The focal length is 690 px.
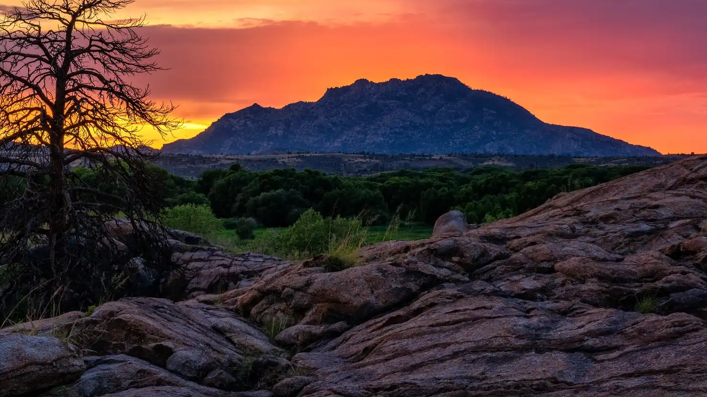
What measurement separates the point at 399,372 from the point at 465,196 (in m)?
43.1

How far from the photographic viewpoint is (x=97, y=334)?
10.2 m

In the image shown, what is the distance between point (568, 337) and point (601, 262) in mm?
3013

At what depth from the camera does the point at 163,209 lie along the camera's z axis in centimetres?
2554

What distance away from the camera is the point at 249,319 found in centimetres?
1312

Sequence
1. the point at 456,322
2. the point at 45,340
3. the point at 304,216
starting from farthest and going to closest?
the point at 304,216, the point at 456,322, the point at 45,340

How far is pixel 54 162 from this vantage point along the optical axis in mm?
19481

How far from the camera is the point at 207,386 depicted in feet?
31.3

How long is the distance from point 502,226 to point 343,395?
310 inches

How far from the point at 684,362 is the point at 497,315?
8.70 feet

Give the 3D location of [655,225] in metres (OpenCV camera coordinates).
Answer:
(5.95, 0.53, 13.95)

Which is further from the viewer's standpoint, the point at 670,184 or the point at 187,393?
the point at 670,184

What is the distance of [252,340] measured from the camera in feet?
37.4

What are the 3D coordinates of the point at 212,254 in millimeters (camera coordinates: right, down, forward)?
(-4850, 1919, 23413)

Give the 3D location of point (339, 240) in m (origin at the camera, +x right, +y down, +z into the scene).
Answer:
(-0.48, 1.39, 22.79)

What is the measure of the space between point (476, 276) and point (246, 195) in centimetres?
4587

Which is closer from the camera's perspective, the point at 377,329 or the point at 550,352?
the point at 550,352

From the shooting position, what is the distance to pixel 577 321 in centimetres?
997

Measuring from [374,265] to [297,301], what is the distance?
1578 millimetres

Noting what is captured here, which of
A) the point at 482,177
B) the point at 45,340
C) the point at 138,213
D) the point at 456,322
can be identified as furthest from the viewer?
the point at 482,177

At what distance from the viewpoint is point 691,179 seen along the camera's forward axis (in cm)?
1710

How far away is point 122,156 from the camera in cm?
2022

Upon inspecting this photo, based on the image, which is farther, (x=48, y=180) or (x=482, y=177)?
(x=482, y=177)
